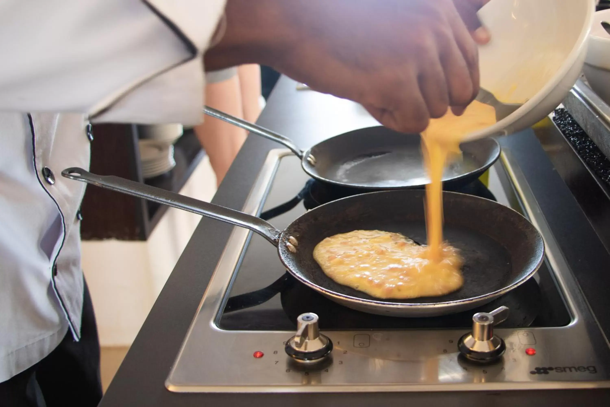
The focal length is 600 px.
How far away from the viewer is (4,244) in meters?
0.83

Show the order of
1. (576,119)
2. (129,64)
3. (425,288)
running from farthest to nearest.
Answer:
(576,119) → (425,288) → (129,64)

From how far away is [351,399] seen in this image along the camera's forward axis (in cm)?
57

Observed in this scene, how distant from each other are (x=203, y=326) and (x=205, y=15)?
36cm

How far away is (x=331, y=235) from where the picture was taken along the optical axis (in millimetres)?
890

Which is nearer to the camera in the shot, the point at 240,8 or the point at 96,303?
the point at 240,8

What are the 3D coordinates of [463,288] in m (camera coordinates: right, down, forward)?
(0.20, 0.10, 0.75)

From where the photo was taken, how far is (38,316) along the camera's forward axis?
888 mm

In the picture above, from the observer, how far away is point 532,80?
816mm

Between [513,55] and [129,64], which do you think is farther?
[513,55]

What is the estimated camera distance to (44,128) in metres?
0.85

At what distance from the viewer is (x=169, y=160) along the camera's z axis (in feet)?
7.11

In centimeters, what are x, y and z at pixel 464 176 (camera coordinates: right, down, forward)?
(25, -4, 95)

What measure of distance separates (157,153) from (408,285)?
60.3 inches

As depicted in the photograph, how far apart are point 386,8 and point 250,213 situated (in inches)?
19.8

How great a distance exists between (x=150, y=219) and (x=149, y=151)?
0.28 meters

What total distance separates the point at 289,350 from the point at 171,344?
0.45ft

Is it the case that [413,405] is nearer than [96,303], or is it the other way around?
[413,405]

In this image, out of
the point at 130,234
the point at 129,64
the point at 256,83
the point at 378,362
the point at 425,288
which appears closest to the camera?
the point at 129,64

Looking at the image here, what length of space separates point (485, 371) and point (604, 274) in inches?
9.7

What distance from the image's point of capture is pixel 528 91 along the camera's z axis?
2.64 ft

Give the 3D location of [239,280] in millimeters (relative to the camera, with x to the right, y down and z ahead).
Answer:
(-85, 101, 788)

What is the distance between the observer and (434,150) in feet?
2.78
